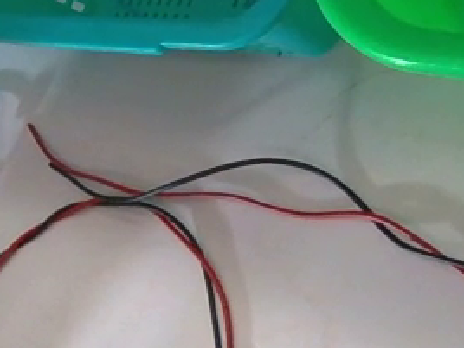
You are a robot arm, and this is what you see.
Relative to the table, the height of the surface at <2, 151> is 0 millimeters.
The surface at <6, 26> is 106 millimeters above the table.
